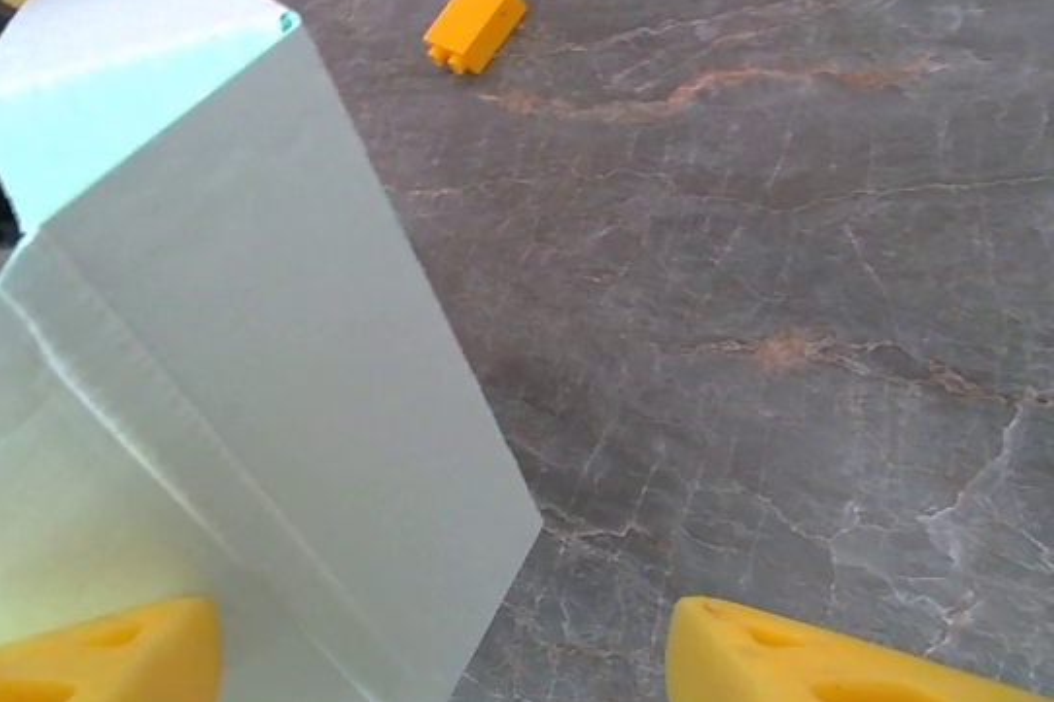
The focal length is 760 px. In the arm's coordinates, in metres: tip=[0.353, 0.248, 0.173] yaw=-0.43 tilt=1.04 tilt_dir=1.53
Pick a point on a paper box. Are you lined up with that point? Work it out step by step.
Paper box: at (209, 391)
Where the gripper would land if lowered straight down: (739, 685)
Error right in the picture ≈ -0.010 m
Error up in the picture ≈ 0.023 m
Picture right, in the arm's axes = (cos(yaw), sin(yaw)) = (cos(-0.43), sin(-0.43)) = (0.909, -0.417)
Picture up, in the arm's axes = (-sin(yaw), cos(yaw)) = (0.417, 0.909)
Move = error right × picture right + error up × picture up = -0.010 × (0.909, -0.417) + 0.023 × (0.417, 0.909) = (0.001, 0.025) m
New position = tip + move = (0.353, 0.248) + (0.001, 0.025) = (0.354, 0.273) m
Distance to move = √(0.001² + 0.025²) = 0.025 m
Lined up (within 0.02 m)? 0.025 ≥ 0.02, so no
